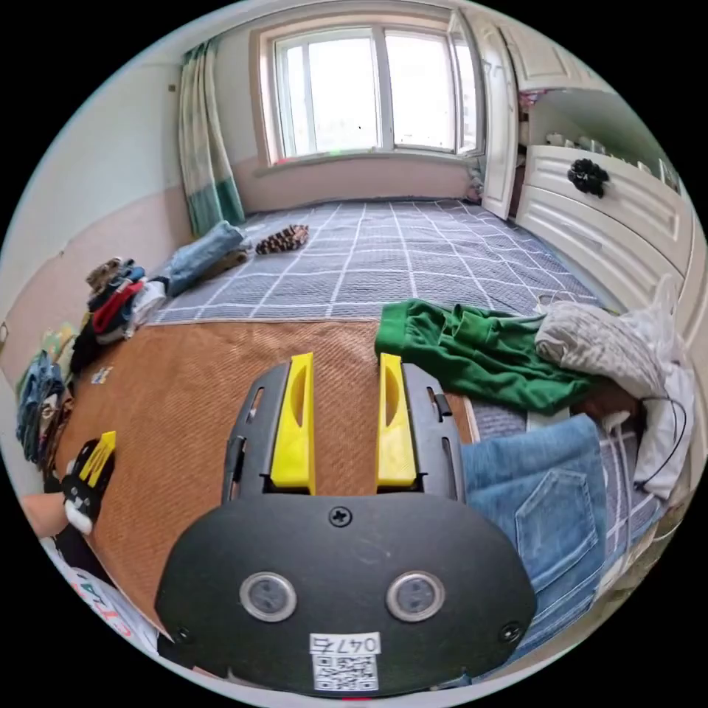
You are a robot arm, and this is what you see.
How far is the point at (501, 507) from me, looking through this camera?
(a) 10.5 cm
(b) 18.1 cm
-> b
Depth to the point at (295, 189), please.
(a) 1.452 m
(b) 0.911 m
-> a
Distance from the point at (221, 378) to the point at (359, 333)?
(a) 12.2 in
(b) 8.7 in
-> a
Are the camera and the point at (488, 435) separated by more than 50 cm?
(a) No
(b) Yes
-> a
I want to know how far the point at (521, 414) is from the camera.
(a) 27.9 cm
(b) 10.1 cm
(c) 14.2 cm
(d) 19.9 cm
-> a
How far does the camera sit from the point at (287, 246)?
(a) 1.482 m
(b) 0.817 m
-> b
